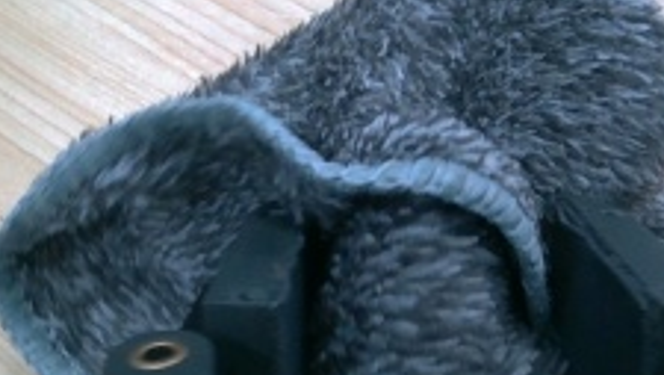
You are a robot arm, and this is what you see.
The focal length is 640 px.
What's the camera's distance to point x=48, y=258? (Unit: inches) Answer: ~4.1 in.
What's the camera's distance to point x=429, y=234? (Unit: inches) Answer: ~3.4 in.
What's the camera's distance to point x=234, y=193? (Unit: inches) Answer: ~3.9 in.
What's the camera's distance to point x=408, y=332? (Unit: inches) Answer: ~3.3 in.
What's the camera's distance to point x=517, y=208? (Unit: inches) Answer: ~3.4 in.
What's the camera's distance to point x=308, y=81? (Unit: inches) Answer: ~4.4 in.
